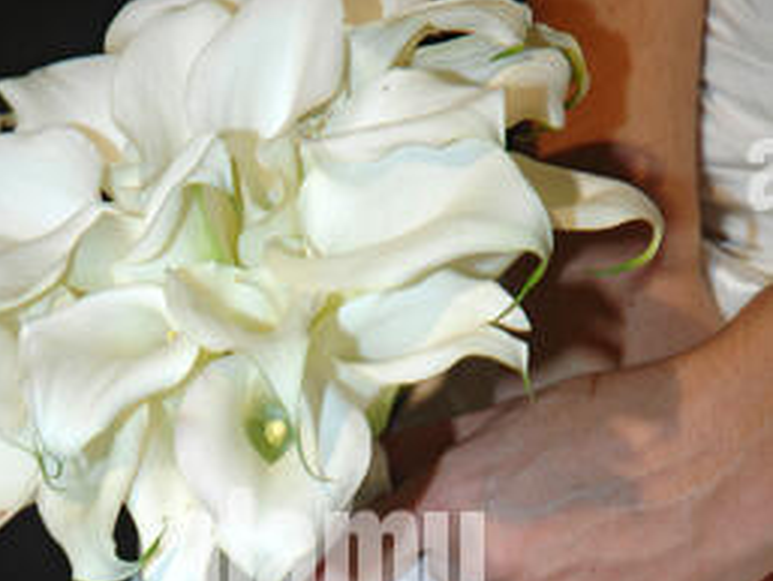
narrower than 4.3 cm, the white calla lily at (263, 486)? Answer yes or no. no
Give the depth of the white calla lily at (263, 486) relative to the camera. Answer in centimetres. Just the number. 77.9
